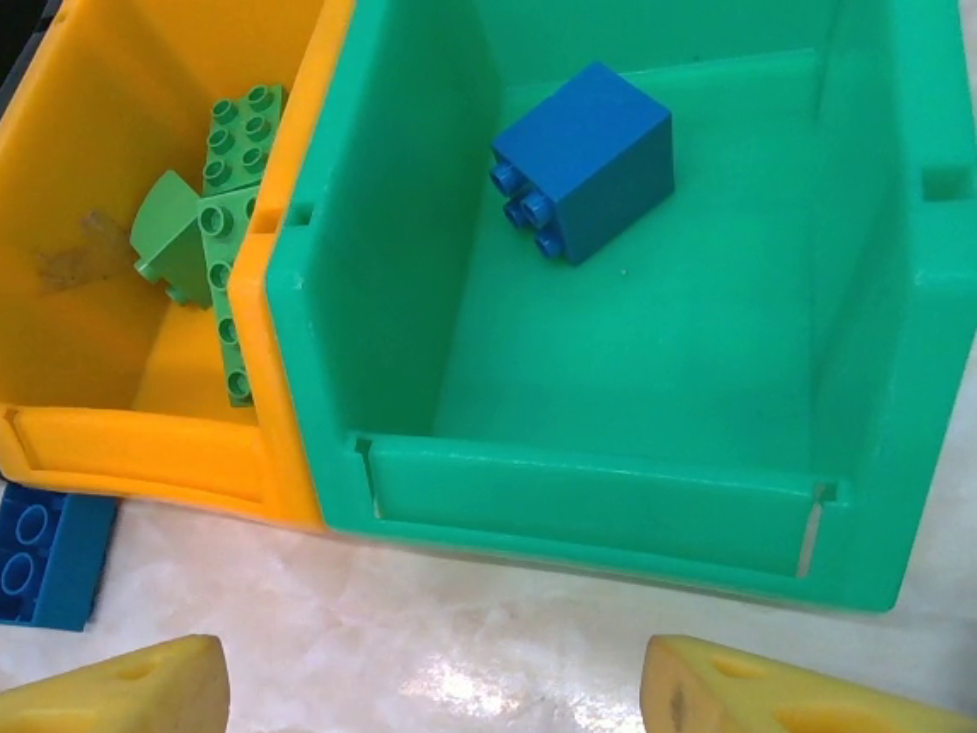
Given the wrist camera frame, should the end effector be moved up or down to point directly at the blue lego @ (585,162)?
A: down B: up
B

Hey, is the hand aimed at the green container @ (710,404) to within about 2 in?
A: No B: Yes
A

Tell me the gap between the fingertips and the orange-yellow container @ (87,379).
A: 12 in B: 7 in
B

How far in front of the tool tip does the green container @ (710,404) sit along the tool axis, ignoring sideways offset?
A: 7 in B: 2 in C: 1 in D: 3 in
D

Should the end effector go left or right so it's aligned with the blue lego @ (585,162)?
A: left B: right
B

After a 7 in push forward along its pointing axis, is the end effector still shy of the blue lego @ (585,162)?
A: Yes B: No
B

